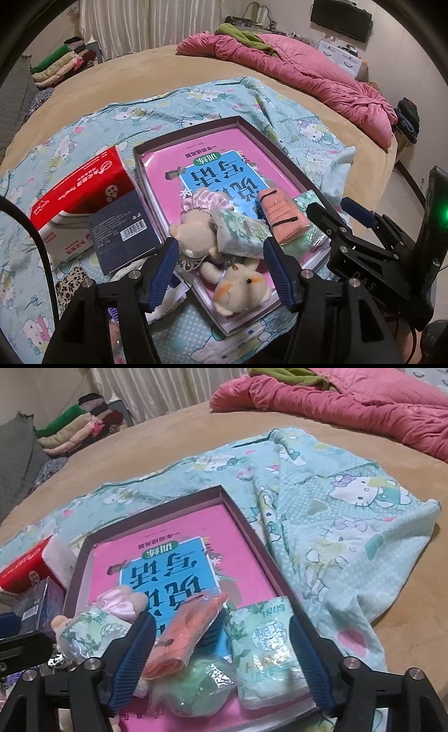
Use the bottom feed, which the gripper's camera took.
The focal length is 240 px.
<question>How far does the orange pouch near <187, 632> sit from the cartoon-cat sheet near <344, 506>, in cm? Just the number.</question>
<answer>25.4</answer>
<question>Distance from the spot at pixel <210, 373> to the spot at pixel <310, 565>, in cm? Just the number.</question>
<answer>289.3</answer>
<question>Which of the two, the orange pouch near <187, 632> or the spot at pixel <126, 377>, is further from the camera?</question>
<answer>spot at pixel <126, 377></answer>
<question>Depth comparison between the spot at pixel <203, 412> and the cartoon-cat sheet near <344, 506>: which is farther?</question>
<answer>spot at pixel <203, 412></answer>
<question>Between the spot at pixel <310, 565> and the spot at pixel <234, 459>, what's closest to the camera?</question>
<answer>spot at pixel <310, 565></answer>
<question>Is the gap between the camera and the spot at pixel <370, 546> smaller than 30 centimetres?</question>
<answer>yes</answer>
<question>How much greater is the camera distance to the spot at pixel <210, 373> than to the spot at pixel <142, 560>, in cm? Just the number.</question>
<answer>191.2</answer>
